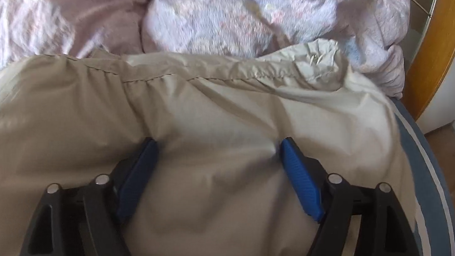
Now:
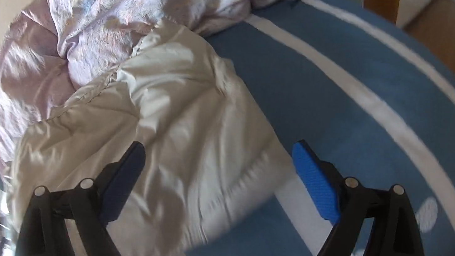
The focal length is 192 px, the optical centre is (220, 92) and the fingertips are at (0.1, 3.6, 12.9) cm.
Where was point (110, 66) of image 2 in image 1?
[224, 54]
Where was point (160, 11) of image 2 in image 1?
[311, 38]
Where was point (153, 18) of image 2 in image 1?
[298, 38]
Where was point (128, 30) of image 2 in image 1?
[271, 31]
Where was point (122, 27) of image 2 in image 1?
[264, 22]
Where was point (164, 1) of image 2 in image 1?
[321, 33]
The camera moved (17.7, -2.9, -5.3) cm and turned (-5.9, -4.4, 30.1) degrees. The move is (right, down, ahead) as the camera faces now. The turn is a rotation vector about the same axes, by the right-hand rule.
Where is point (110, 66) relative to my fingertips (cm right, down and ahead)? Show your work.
Same point in image 1: (224, 54)
Lens distortion: too large to triangulate
Estimated depth: about 28.6 cm
Right of the camera: about -18.5 cm
Down from the camera: about -4.3 cm
From the fingertips = (right, down, depth) - fingertips = (-18.5, -4.3, 28.6) - (0.1, 3.6, 12.9) = (-18.6, -7.9, 15.7) cm
Would the fingertips close on that exact spot? no
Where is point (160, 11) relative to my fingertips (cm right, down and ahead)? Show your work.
Same point in image 1: (311, 38)
Lens distortion: too large to triangulate
Estimated depth: about 27.2 cm
Right of the camera: about -9.4 cm
Down from the camera: about -12.6 cm
From the fingertips = (right, down, depth) - fingertips = (-9.4, -12.6, 27.2) - (0.1, 3.6, 12.9) = (-9.5, -16.2, 14.3) cm
Would the fingertips close on that exact spot? no
